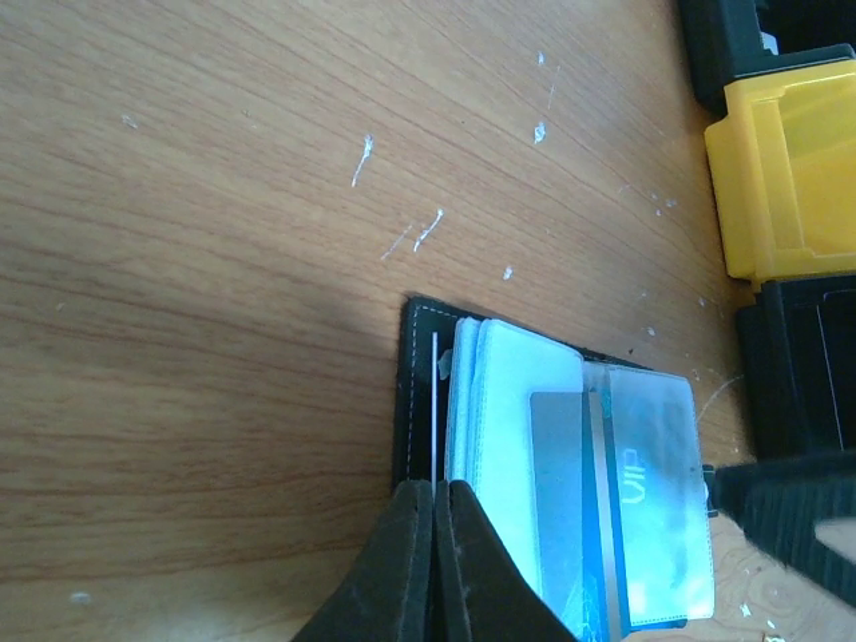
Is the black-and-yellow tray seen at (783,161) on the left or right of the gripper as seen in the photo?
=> right
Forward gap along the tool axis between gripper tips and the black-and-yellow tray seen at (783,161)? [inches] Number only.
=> 9.3
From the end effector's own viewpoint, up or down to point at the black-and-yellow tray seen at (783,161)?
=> up
